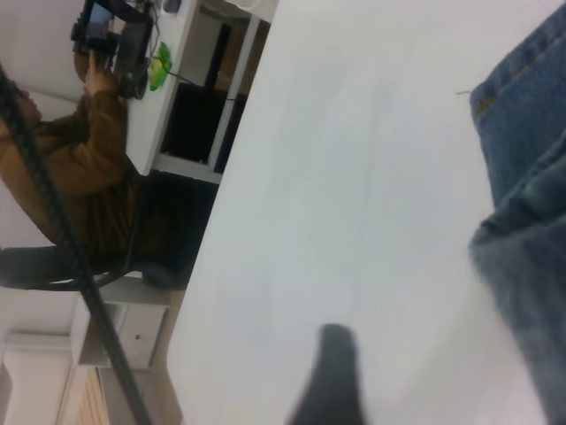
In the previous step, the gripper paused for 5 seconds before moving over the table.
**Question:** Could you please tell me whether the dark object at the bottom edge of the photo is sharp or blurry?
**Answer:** It is blurry.

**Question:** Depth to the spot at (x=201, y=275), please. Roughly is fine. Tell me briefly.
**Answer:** About 65 cm from the camera.

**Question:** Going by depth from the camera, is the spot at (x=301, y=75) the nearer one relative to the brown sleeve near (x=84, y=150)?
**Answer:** yes

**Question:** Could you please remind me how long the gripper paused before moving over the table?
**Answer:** 5 seconds

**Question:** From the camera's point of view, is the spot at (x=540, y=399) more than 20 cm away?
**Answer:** yes

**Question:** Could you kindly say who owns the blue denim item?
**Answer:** The photo can't show that.

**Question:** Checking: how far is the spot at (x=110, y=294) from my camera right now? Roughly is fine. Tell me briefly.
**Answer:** It's roughly 351 cm from the lens.

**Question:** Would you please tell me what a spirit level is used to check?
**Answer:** Whether a surface is level or plumb

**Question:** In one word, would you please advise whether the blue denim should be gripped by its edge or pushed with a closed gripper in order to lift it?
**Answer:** Gripped

